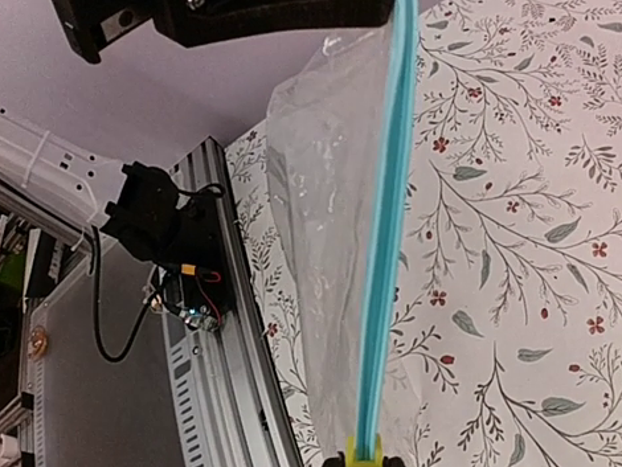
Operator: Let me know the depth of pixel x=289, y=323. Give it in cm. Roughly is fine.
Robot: around 44 centimeters
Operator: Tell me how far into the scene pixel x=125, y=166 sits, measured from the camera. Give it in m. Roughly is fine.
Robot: around 0.44 meters
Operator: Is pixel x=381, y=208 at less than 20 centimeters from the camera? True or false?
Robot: true
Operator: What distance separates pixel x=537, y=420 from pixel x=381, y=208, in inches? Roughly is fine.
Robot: around 11 inches
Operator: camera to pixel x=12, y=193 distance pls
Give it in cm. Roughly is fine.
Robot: around 63 centimeters
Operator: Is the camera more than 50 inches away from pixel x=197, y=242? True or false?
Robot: false
